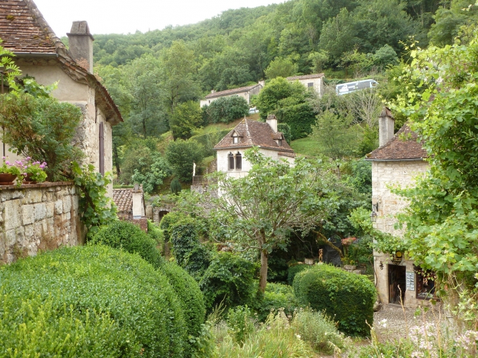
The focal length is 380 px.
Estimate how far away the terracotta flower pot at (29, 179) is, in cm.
469.9
